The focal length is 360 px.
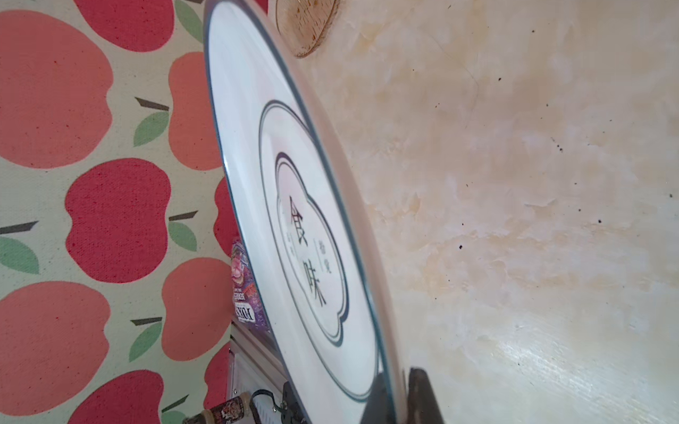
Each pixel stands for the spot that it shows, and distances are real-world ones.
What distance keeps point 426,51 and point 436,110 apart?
0.061 metres

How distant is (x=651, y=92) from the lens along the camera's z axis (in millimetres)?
212

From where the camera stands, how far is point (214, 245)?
0.706 meters

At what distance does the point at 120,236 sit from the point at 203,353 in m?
0.269

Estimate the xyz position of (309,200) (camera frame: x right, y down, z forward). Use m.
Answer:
(-0.009, -0.004, 0.129)

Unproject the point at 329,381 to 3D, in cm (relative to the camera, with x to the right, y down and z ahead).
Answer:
(-0.3, 6.6, 15.6)

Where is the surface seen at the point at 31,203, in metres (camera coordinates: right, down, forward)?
(-0.407, -0.013, 0.552)

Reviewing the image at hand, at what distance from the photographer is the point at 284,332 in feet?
0.655

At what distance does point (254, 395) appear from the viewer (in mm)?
677

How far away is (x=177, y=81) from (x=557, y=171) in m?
0.569

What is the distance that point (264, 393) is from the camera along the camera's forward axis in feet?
2.111

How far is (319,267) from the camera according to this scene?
137 mm

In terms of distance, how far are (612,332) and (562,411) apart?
0.076 m

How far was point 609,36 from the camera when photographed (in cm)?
22.9

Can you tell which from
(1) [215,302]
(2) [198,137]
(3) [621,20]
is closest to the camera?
(3) [621,20]

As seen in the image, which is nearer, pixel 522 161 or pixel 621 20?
pixel 621 20

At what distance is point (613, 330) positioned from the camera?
0.238 metres

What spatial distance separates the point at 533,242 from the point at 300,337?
210 millimetres

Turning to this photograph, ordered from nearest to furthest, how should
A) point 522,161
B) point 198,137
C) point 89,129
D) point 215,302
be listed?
point 522,161 → point 89,129 → point 198,137 → point 215,302

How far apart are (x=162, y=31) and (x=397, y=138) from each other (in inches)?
16.40

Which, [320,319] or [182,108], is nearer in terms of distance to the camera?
[320,319]

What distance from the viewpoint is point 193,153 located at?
644mm
